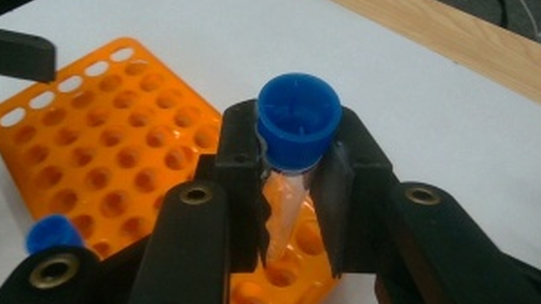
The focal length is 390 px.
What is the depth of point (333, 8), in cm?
39.9
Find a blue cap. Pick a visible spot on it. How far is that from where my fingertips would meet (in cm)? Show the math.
Where the fingertips would meet: at (278, 136), depth: about 11.2 cm
Blue cap: at (299, 105), depth: about 9.2 cm
Ahead = object depth - fingertip depth = 9.2 - 11.2 = -2.0 cm
Right of the fingertips: about 0.3 cm
Down from the fingertips: about -0.8 cm
Straight-line distance = sqrt(ahead^2 + right^2 + down^2) = sqrt((-2.0)^2 + 0.3^2 + (-0.8)^2) = 2.2 cm
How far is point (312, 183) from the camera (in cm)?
9.7
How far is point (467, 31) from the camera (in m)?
0.39
